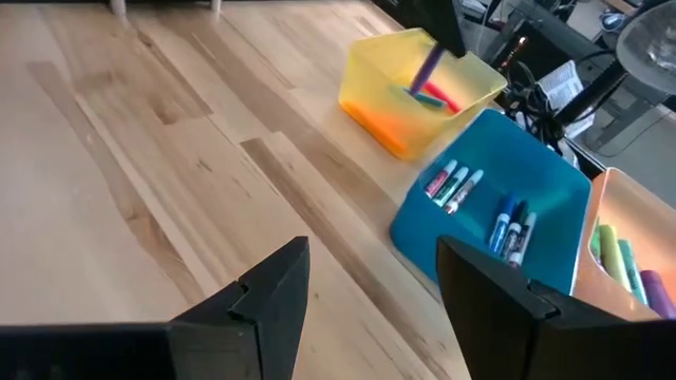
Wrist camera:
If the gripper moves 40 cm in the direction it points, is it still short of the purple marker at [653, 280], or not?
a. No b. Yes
a
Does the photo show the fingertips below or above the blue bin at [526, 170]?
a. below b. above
a
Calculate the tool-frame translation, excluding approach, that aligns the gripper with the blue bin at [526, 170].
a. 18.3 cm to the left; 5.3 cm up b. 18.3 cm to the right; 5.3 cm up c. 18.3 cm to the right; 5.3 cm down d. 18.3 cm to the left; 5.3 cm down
c
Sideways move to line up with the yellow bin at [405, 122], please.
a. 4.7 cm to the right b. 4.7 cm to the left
a
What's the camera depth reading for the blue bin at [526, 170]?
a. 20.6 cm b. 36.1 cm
b
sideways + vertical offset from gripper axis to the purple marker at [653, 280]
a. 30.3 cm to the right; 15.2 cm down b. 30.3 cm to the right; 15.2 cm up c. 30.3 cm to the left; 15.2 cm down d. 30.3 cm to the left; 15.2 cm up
a
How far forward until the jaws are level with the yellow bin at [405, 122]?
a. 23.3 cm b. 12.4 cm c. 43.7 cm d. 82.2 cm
a
